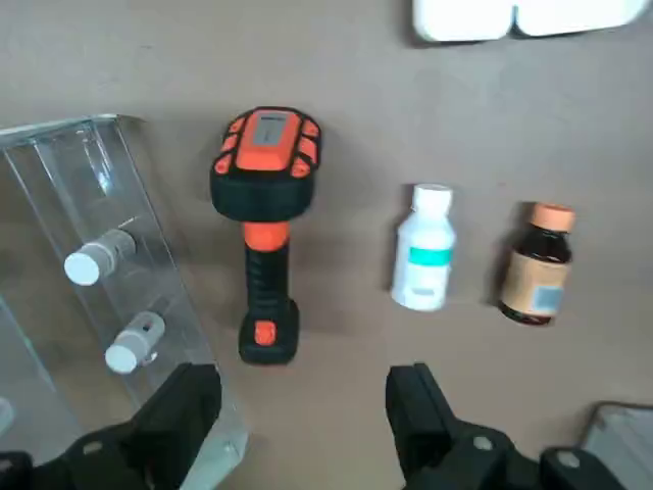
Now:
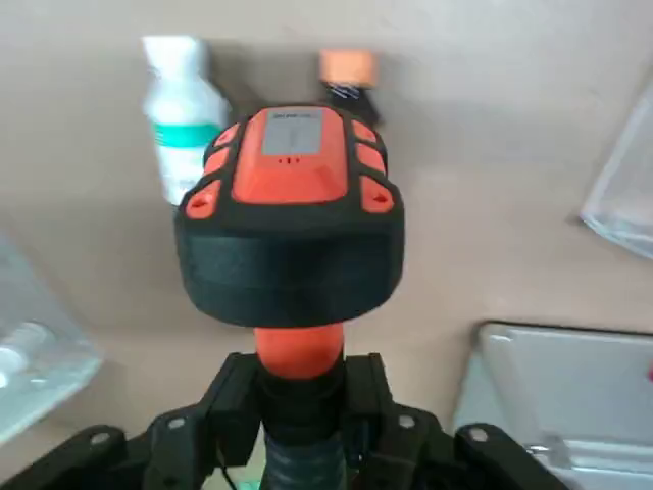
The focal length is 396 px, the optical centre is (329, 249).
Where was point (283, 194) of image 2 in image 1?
moved
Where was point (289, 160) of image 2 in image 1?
moved
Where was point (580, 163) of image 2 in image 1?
out of view
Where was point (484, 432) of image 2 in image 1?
on the gripper
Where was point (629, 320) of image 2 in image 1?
out of view
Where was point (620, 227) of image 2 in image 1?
out of view
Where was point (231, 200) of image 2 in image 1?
on the gripper
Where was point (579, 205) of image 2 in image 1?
out of view
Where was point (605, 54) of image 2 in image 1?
out of view
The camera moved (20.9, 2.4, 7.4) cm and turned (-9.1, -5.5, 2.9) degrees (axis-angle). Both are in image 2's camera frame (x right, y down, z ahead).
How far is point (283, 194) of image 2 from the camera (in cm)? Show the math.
Match in image 1: it moved, so can't triangulate
Depth by eye ≈ 9.4 cm
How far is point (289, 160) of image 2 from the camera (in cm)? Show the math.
Match in image 1: it moved, so can't triangulate
Depth by eye ≈ 10.5 cm
